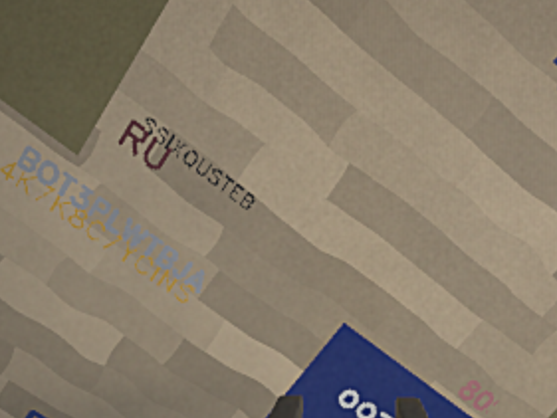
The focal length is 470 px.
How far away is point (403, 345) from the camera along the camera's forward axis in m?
0.149

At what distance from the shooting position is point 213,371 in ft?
0.530

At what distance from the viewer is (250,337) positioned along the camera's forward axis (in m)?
0.158

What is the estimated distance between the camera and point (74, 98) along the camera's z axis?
161 mm

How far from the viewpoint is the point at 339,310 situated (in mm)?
152
